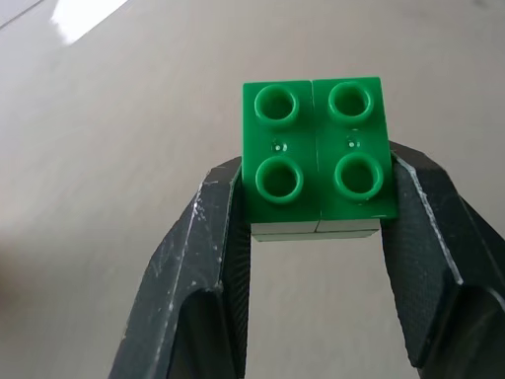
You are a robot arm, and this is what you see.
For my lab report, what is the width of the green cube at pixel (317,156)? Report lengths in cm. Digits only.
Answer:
3.3
